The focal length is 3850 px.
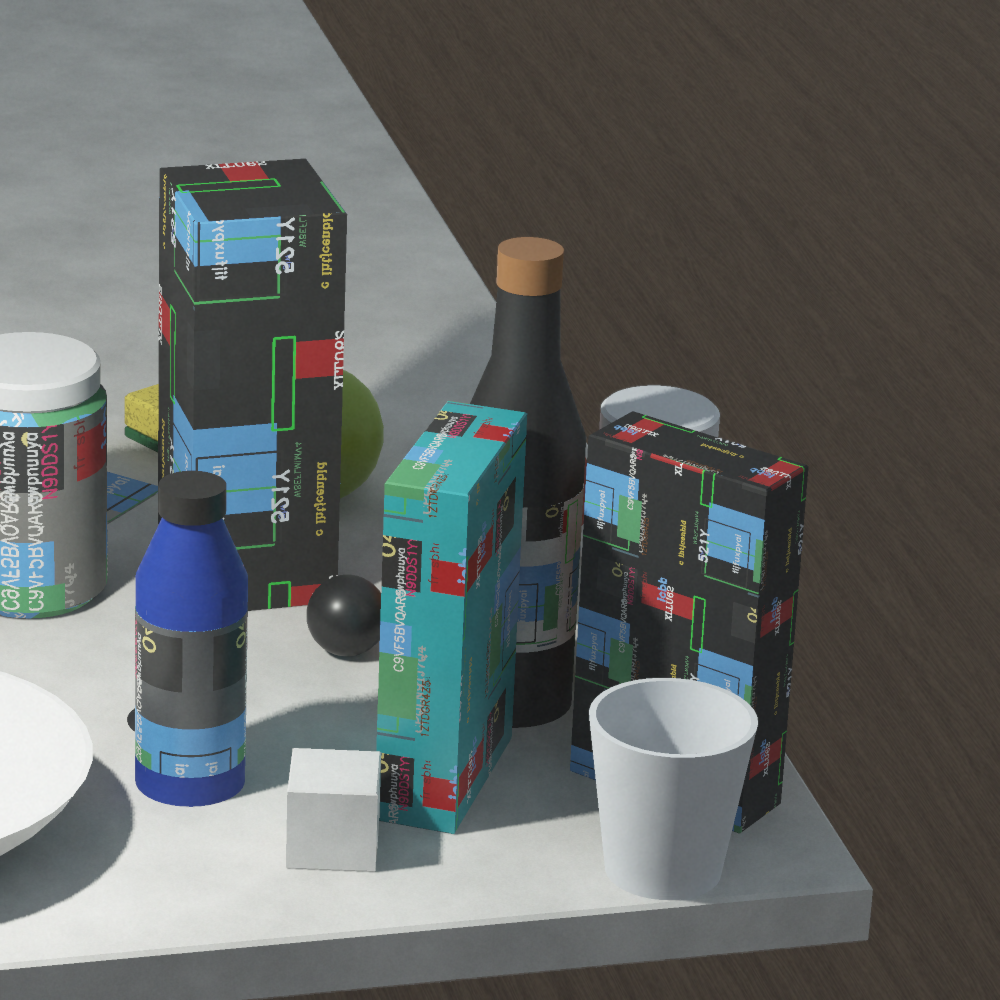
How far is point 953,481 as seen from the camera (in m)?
3.922

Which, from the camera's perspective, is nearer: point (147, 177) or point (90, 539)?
point (90, 539)

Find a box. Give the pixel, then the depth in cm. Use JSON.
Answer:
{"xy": [449, 614], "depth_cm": 168.2}

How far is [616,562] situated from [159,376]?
0.320 m

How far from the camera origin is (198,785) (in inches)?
68.35

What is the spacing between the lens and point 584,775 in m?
1.780

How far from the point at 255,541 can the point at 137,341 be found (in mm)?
357

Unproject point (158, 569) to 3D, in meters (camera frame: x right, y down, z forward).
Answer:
(-0.151, 0.031, 1.701)

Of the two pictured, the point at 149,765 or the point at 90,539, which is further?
the point at 90,539

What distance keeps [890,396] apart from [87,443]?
2326 mm

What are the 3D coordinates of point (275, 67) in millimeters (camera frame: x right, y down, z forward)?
(-157, -303, 2694)

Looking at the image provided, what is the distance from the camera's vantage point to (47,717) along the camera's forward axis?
1744 millimetres

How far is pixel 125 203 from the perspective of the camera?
2437 millimetres

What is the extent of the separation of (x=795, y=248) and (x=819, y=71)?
0.665 meters

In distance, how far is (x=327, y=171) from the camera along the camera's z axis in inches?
98.66

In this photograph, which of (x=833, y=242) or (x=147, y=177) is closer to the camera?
(x=147, y=177)

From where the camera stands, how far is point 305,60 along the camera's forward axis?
271.1 centimetres

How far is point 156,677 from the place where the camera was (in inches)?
67.60
